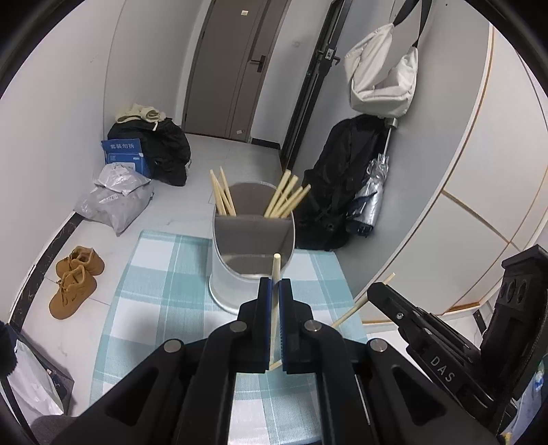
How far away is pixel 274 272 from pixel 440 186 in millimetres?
411

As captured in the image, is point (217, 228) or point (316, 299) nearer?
point (217, 228)

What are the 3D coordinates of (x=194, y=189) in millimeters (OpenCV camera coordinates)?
(-522, -292, 1301)

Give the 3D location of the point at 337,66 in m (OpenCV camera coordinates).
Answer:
(0.322, -0.848, 0.786)

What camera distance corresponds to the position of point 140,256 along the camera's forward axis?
334 millimetres

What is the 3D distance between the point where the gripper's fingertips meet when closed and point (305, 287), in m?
0.277

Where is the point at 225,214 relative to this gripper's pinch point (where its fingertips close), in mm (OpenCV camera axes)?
(-63, -60, 143)

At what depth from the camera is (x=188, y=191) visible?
4.136 feet

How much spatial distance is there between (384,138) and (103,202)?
119.3cm

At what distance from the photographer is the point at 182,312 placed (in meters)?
0.286

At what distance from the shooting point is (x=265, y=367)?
0.062 m

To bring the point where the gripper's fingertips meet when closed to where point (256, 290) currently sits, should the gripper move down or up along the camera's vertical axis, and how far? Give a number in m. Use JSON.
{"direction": "down", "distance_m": 0.038}

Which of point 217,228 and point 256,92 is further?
point 256,92

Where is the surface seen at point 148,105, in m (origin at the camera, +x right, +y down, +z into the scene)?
(-1.033, -1.061, 1.278)

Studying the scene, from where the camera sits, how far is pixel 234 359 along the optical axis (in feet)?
0.205

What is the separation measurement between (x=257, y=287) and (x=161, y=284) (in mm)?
174

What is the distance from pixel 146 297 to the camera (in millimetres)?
281

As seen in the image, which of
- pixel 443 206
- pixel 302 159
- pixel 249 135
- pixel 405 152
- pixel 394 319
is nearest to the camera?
pixel 394 319

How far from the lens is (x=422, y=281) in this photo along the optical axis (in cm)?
52.6

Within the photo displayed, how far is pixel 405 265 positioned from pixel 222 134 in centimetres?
239.3

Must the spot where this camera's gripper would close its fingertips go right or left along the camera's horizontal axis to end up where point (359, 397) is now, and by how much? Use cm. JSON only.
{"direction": "right", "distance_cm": 2.3}

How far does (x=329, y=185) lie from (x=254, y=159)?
1580mm

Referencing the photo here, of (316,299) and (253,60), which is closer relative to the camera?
(316,299)

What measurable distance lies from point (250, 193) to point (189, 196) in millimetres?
1075

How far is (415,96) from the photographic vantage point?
0.365m

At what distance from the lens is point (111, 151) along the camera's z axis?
892mm

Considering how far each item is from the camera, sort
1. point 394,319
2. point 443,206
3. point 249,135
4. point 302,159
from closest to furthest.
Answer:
1. point 394,319
2. point 443,206
3. point 302,159
4. point 249,135
